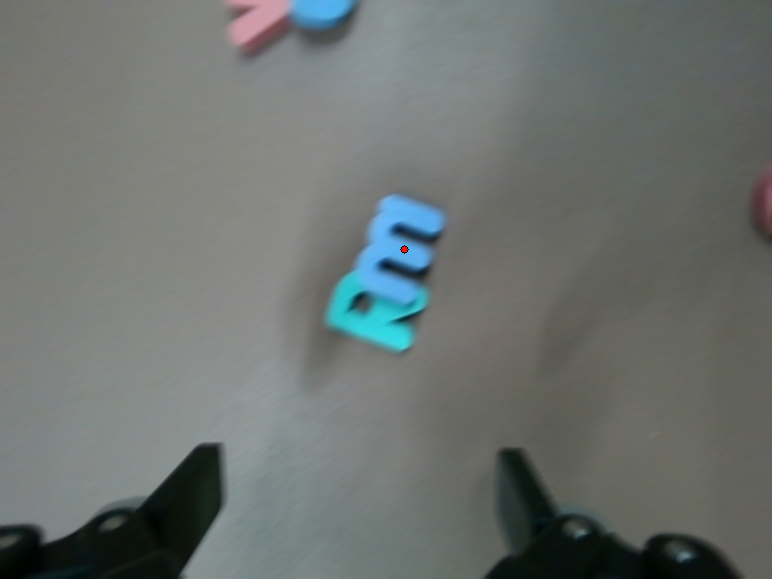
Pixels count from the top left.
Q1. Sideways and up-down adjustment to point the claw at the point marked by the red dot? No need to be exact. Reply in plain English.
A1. Relative to where the gripper currently aims, the point marked by the red dot lies 16 mm right and 78 mm up.

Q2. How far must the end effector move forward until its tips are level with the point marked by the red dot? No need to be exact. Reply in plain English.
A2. The approach depth from the fingertips to the point marked by the red dot is about 13 mm.

